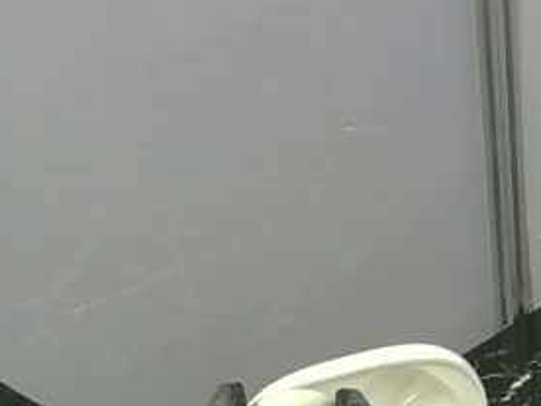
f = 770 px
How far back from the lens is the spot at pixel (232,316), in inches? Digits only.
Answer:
27.9
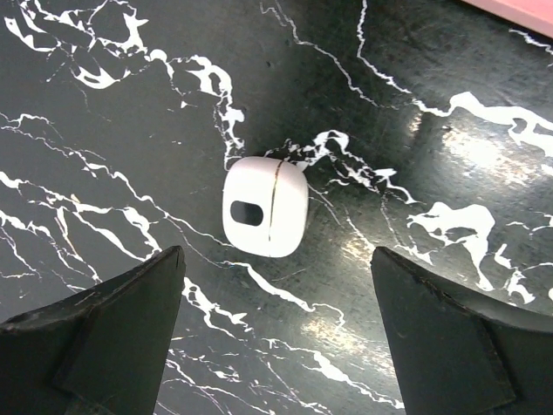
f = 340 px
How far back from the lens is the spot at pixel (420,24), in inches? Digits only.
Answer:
5.8
